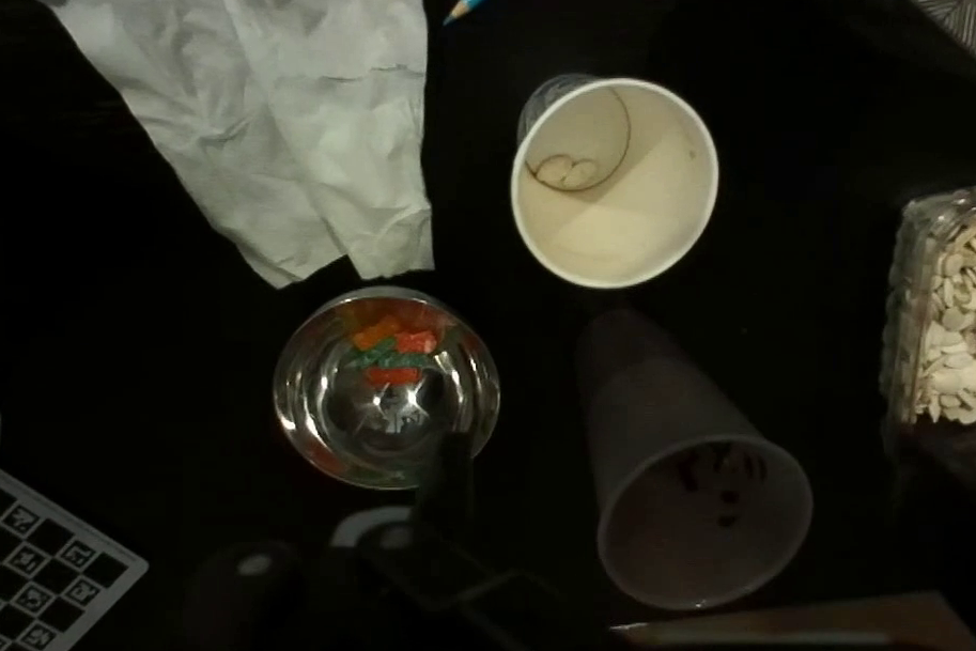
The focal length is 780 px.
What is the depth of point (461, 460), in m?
0.14
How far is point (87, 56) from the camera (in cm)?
37.3
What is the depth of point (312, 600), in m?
0.11
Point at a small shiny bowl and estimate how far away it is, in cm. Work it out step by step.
Location: (315, 433)
Edge pixels: (288, 440), (478, 336)
Size in pixels = sqrt((478 - 288)^2 + (440 - 336)^2) = 217 px
True size: about 11.8 cm
Distance = focal length * true size / size in pixels = 780 * 11.8 / 217 = 42.4 cm
